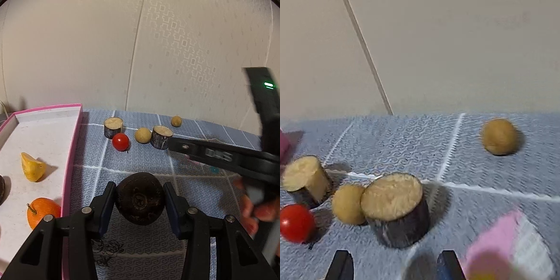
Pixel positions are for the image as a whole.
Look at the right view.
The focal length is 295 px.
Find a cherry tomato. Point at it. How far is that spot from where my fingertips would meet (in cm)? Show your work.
Where the fingertips would meet: pixel (397, 260), depth ≈ 12.9 cm
Cherry tomato: pixel (295, 223), depth ≈ 18.1 cm
Ahead = object depth - fingertip depth = 18.1 - 12.9 = 5.2 cm
Right of the fingertips ≈ -6.5 cm
Down from the fingertips ≈ -0.8 cm
Distance = sqrt(ahead^2 + right^2 + down^2) = sqrt(5.2^2 + (-6.5)^2 + (-0.8)^2) = 8.4 cm
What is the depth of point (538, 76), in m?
0.193
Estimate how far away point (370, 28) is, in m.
0.218
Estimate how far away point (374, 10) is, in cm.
20.5
